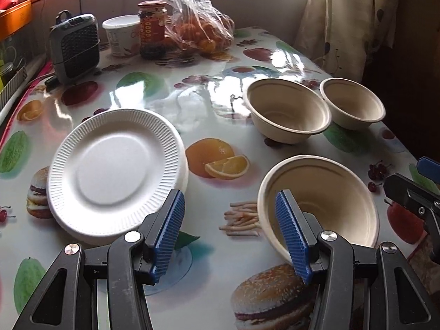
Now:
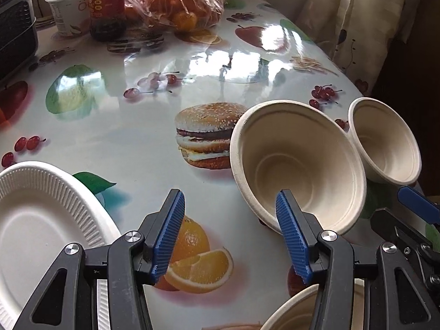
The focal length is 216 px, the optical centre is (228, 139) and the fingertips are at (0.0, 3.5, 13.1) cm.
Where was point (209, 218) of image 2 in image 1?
[234, 141]
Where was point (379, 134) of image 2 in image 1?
[352, 102]
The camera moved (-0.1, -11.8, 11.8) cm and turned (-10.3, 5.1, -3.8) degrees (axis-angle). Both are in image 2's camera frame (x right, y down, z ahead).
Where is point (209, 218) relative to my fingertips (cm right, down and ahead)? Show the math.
Same point in image 1: (234, 141)
Lens distortion: small
With the camera's turn undone = (234, 141) rotated by (10.3, -5.1, 3.8) degrees = (216, 102)
Parallax in y = 102 - 218 = -116 px
Pixels from centre = 102 - 139 = -37 px
Depth = (focal length * move down - pixels from centre * move ahead) / parallax = (216 * (-11.8) - (-37) * 11.8) / (-116) = (-2548.8 - (-436.6)) / (-116) = -2112.2 / (-116) = 18.2 cm
Right of the camera ~ -1.7 cm
Down from the camera ~ 7.0 cm
From the fingertips = (right, down, depth) - fingertips = (-1.7, 7.0, 18.2) - (0.0, 3.5, 13.1) = (-1.7, 3.5, 5.1) cm
Would the fingertips close on that exact spot? no
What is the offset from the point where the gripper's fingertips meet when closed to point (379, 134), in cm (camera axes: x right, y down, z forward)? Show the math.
Same point in image 1: (352, 102)
Lens distortion: too large to triangulate
Depth ~ 26.2 cm
Right of the camera ~ 22.4 cm
Down from the camera ~ -0.7 cm
From the fingertips = (right, down, depth) - fingertips = (22.4, -0.7, 26.2) - (0.0, 3.5, 13.1) = (22.4, -4.2, 13.1) cm
Would the fingertips close on that exact spot? no
